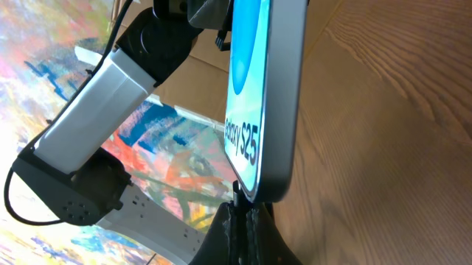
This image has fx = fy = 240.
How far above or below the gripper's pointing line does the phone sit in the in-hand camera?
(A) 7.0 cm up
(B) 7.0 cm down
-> A
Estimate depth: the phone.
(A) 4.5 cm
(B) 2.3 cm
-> A
